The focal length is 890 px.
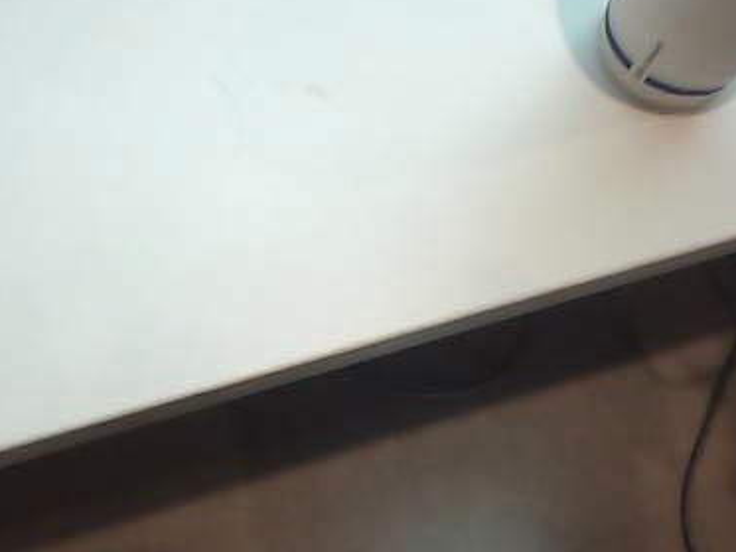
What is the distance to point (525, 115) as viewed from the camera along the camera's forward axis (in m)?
0.327

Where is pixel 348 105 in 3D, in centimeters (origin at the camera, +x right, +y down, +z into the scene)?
(-0.7, -6.1, 31.9)

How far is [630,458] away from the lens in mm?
1073

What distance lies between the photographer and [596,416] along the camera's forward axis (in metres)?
1.085

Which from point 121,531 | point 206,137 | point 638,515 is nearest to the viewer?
point 206,137

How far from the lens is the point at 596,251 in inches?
12.32

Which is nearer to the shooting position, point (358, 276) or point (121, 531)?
point (358, 276)

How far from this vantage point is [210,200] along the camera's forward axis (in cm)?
30.2

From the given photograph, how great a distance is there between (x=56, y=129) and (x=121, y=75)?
0.096 feet

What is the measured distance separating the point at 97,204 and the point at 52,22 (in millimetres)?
70

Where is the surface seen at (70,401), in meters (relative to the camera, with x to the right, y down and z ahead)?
(-0.092, 0.039, 0.275)

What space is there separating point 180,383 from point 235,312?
0.029 meters

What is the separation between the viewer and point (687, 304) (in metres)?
1.155

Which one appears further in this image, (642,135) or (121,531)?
(121,531)

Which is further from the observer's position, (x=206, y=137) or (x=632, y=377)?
(x=632, y=377)

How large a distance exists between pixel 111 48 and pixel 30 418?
5.17 inches

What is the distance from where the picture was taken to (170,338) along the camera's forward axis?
285mm

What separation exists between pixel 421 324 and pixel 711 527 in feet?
2.947

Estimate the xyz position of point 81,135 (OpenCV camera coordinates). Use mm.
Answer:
(-97, -48, 304)

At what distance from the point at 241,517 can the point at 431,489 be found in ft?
0.713

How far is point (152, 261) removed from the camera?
0.959 ft

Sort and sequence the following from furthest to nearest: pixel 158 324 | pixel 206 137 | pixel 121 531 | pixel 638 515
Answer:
pixel 638 515, pixel 121 531, pixel 206 137, pixel 158 324

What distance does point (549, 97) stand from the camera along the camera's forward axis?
331 millimetres
